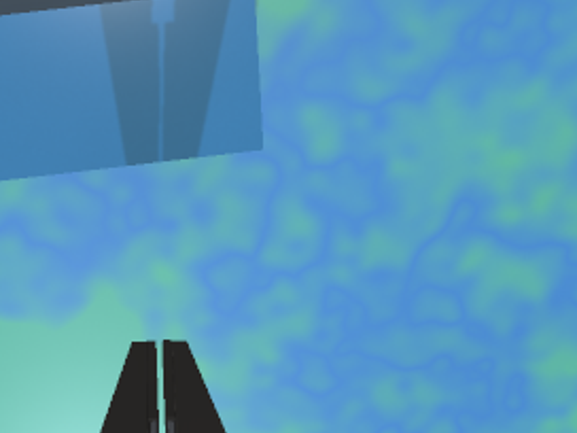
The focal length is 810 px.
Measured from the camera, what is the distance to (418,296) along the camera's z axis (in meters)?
0.20

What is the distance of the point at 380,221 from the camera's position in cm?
18.8

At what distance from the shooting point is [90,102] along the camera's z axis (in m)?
0.14

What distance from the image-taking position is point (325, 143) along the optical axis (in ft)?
0.58

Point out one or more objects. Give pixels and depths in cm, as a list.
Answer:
- block (109, 75): 13.9 cm

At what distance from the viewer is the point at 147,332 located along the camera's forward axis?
0.19 metres

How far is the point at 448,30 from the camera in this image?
0.565 ft

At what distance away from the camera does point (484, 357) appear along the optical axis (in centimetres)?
21.0
